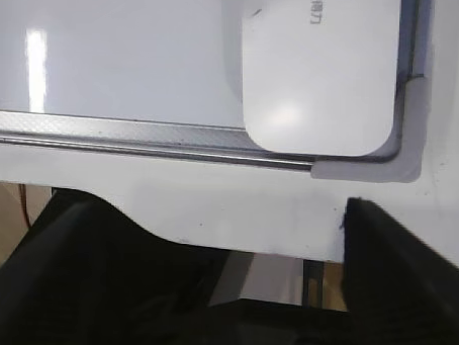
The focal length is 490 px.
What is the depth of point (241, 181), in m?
0.258
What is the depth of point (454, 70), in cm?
22.7
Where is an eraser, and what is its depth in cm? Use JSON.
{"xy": [322, 26], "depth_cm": 19.4}
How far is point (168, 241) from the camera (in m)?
0.279
